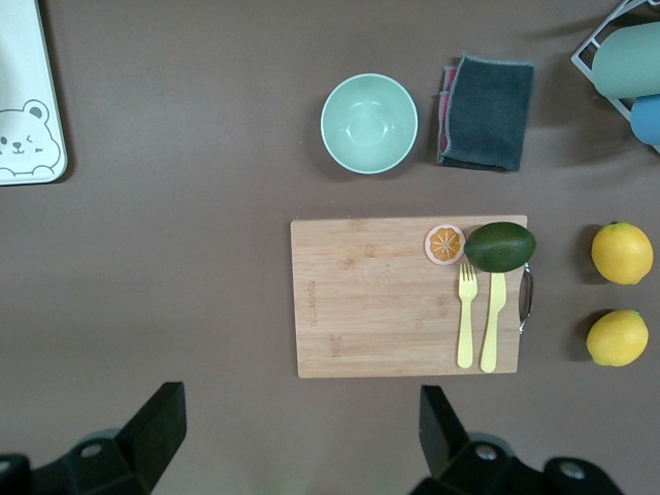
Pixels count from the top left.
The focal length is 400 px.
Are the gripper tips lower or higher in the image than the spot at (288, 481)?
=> Higher.
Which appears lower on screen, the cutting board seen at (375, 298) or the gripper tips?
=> The gripper tips.
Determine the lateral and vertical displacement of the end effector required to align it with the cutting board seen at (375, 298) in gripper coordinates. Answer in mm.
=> Right 77 millimetres / down 58 millimetres.
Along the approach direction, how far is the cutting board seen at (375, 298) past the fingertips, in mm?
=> 406 millimetres.
